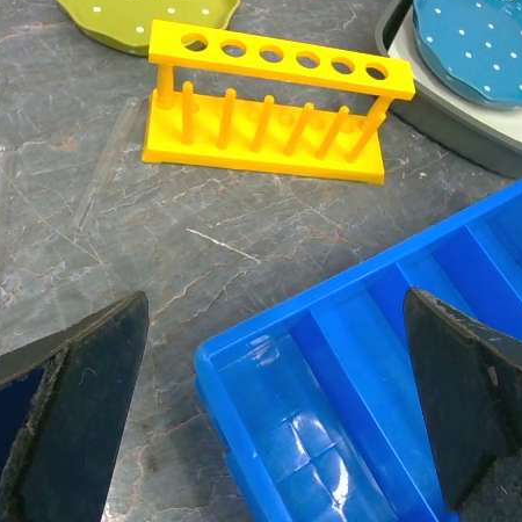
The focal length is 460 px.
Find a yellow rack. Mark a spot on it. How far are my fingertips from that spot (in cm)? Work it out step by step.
Where the fingertips would meet: pixel (275, 302), depth ≈ 14.9 cm
Yellow rack: pixel (225, 132), depth ≈ 40.3 cm
Ahead = object depth - fingertip depth = 40.3 - 14.9 = 25.4 cm
Right of the fingertips ≈ -4.7 cm
Down from the fingertips ≈ -11.8 cm
Straight-line distance = √(ahead² + right² + down²) = √(25.4² + (-4.7)² + (-11.8)²) = 28.4 cm
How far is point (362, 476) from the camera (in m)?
0.333
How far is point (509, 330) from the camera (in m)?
0.384
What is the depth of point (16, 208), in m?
0.366
